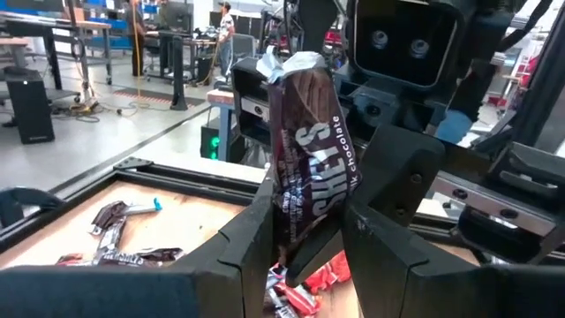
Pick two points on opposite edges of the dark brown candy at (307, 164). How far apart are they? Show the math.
True size: about 3.0 cm
Edges: (272, 166), (356, 163)
Apparent size = sqrt((356 - 272)^2 + (166 - 163)^2) = 84 px
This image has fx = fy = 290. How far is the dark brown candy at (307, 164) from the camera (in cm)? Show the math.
Depth = focal length * true size / apparent size = 290 * 3.0 / 84 = 10.4 cm
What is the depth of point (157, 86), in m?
5.021
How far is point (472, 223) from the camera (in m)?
0.150
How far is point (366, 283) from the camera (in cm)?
8.1
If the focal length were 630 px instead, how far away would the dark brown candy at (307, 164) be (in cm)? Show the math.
Depth = focal length * true size / apparent size = 630 * 3.0 / 84 = 22.5 cm
